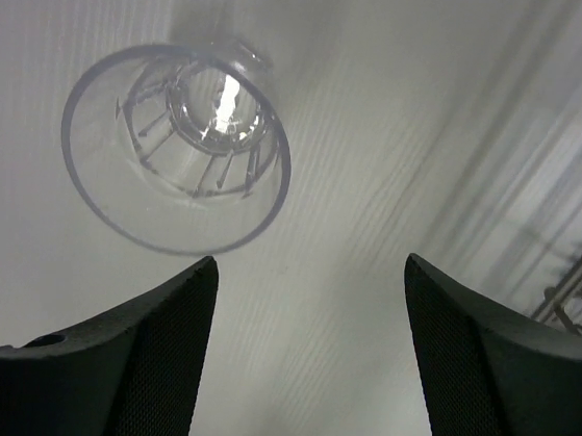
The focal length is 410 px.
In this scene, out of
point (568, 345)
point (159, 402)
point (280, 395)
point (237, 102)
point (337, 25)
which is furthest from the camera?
point (280, 395)

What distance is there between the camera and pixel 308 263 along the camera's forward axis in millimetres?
282

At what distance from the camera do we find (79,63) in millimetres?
221

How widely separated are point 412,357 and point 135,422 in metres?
0.283

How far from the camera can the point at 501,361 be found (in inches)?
2.77

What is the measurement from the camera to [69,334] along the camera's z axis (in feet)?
0.275

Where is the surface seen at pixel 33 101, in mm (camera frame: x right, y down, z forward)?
(-144, -65, 233)

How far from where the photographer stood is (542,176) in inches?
9.46

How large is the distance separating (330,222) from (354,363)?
0.450 ft

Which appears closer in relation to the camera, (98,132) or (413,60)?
(413,60)

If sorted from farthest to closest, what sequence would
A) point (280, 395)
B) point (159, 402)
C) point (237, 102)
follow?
1. point (280, 395)
2. point (237, 102)
3. point (159, 402)

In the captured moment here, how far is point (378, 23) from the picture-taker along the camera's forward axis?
0.203 m

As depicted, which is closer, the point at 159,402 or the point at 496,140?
the point at 159,402

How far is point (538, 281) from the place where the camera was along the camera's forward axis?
279 mm

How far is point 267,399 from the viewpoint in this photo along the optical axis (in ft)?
1.183

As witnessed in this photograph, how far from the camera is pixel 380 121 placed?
22.8cm

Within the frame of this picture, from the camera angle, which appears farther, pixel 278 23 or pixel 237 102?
pixel 237 102

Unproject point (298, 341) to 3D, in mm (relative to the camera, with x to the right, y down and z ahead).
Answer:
(6, 97, 322)

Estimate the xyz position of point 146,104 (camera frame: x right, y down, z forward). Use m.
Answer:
(-0.081, -0.063, 0.231)

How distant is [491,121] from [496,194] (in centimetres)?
4.8

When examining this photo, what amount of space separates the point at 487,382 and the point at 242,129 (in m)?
0.191

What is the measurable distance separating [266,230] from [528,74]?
178mm

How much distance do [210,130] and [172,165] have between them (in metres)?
0.034
